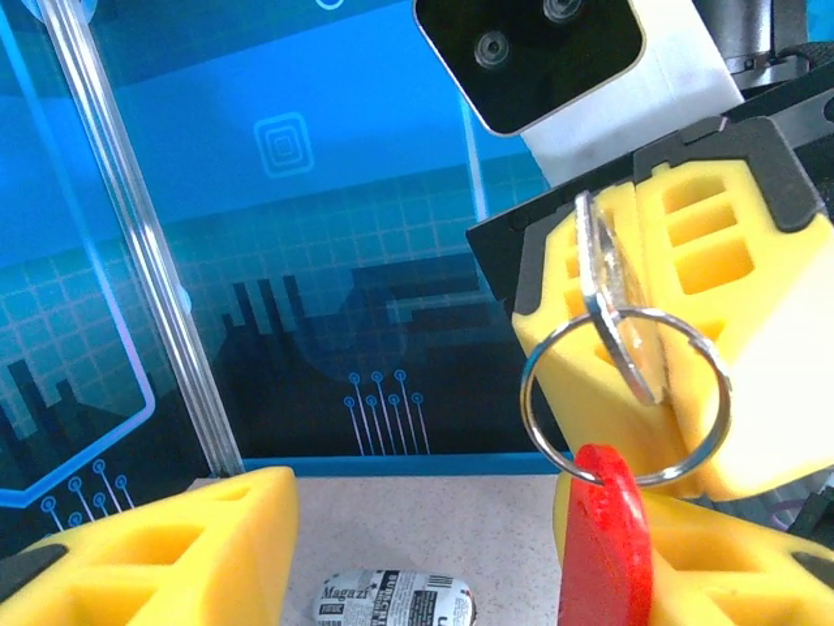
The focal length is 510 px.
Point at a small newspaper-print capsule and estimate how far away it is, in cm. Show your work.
Position in the image: (394, 597)
Edges: (316, 597), (473, 597)
Size in pixels = 473 - 316 = 157 px
Physical size: about 15.7 cm
Depth = focal length * physical size / size in pixels = 510 * 15.7 / 157 = 51.0 cm
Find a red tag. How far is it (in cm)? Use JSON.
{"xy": [601, 543], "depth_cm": 7.1}
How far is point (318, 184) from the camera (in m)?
0.674
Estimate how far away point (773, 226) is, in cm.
7.4
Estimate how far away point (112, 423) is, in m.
0.691
